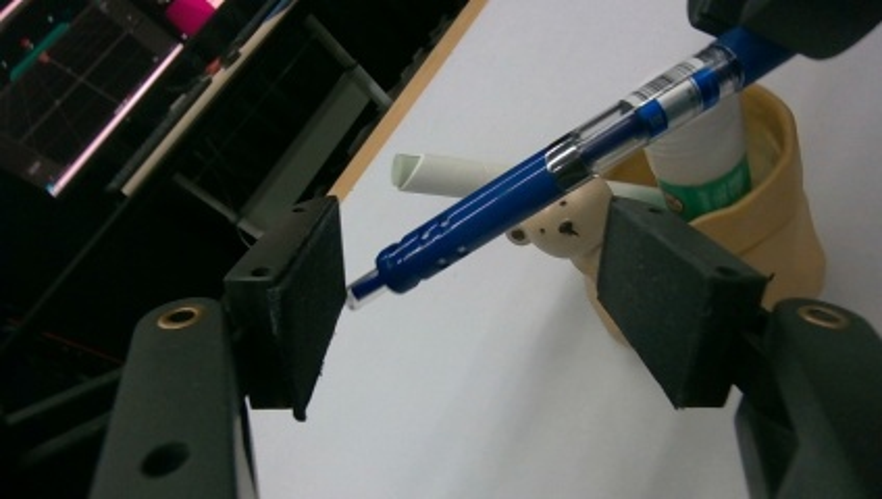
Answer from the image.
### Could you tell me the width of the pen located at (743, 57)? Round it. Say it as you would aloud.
One centimetre

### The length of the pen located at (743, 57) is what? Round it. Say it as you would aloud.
Ten centimetres

